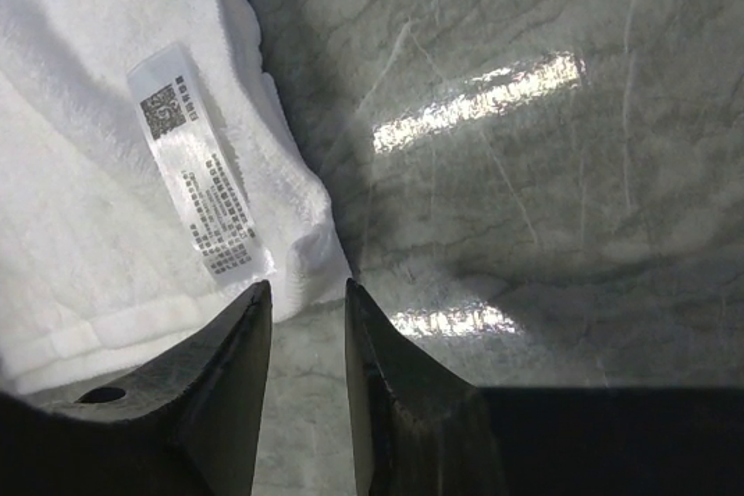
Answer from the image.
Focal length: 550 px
- Camera-wise, the white towel or the label, which is closer? Format: JSON
- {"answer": "label"}
- Along its longest axis, how long is the label? Answer in cm. Round it. Format: JSON
- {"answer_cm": 8}
